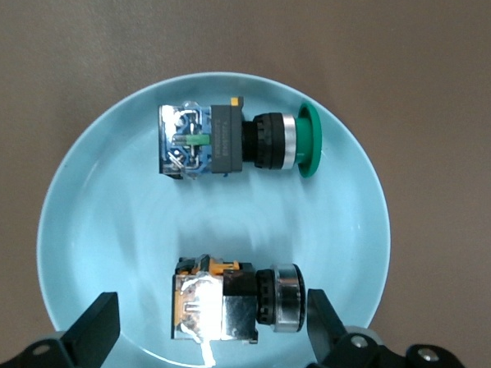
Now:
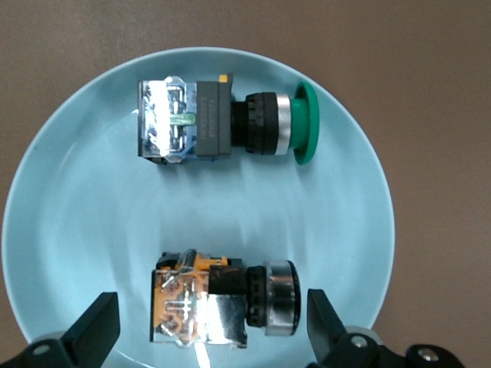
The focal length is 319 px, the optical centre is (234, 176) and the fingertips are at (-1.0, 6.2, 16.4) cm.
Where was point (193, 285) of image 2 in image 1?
[209, 288]
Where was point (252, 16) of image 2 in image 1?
[258, 40]
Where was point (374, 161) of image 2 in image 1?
[371, 173]
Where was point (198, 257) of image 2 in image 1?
[212, 262]
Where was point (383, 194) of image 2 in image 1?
[379, 202]
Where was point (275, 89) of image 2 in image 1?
[281, 109]
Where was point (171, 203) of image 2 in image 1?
[186, 213]
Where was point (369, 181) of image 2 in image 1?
[366, 190]
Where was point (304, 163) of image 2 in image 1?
[308, 176]
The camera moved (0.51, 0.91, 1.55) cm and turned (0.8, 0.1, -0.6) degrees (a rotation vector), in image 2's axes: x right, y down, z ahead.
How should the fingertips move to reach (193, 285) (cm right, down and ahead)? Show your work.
In image 1: (209, 288)
Lens distortion: small
With the camera's turn undone = (209, 288) rotated by (-0.8, -0.1, 0.6) degrees = (207, 293)
Disparity in x = 207 − 193 = 14 px
Pixels from centre = 207 − 234 = -27 px
Depth = (focal length × move right − pixels from centre × move ahead) ÷ disparity = (319 × 0.51 − (-27) × 1.55) ÷ 14 = (162.69 − (-41.85)) ÷ 14 = 204.54 ÷ 14 = 14.6 cm
Right of the camera = (x − centre x) × depth ÷ focal length = (193 − 234) × 14.6 ÷ 319 = -1.9 cm
Down from the camera = (y − centre y) × depth ÷ focal length = (285 − 176) × 14.6 ÷ 319 = 5.0 cm
Offset = (right, down, depth) − fingertips = (-1.9, 5.0, 14.6) − (-1.0, 6.2, 16.4) = (-0.9, -1.2, -1.8) cm
Is that point where the fingertips would close? maybe
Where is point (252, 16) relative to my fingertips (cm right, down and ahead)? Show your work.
In image 1: (258, 40)
Lens distortion: small
With the camera's turn undone = (258, 40) rotated by (-0.8, -0.1, 0.6) degrees = (259, 46)
Disparity in y = 46 − 16 = 30 px
Pixels from centre = 46 − 176 = -130 px
Depth = (focal length × move down − pixels from centre × move ahead) ÷ disparity = (319 × 0.91 − (-130) × 1.55) ÷ 30 = (290.29 − (-201.5)) ÷ 30 = 491.79 ÷ 30 = 16.4 cm
Right of the camera = (x − centre x) × depth ÷ focal length = (252 − 234) × 16.4 ÷ 319 = 0.9 cm
Down from the camera = (y − centre y) × depth ÷ focal length = (16 − 176) × 16.4 ÷ 319 = -8.2 cm
Offset = (right, down, depth) − fingertips = (0.9, -8.2, 16.4) − (-1.0, 6.2, 16.4) = (1.9, -14.4, 0.0) cm
Is that point where the fingertips would close? no
